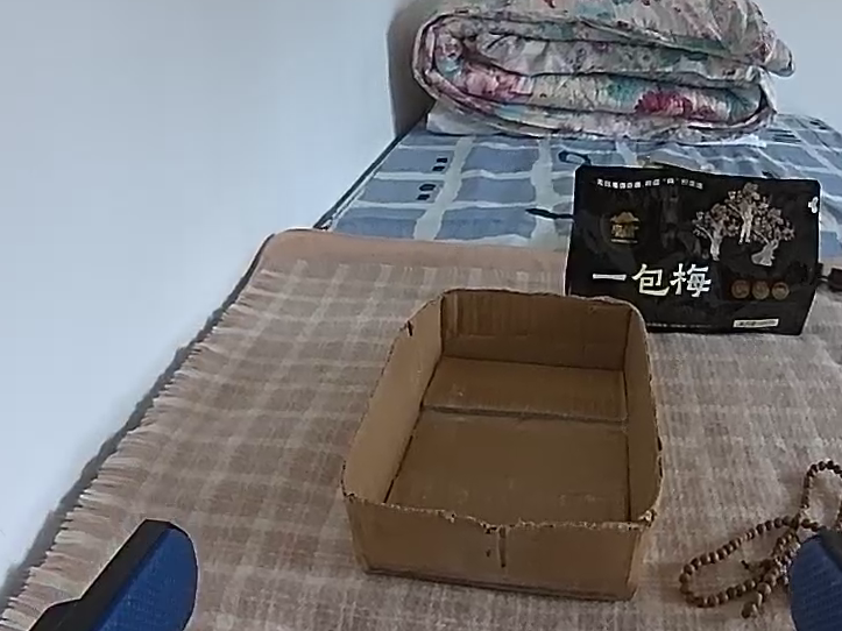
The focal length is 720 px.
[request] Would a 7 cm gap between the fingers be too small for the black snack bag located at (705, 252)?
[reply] yes
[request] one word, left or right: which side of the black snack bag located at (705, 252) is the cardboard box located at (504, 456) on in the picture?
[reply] left
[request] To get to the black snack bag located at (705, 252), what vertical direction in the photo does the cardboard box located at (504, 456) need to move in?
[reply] up
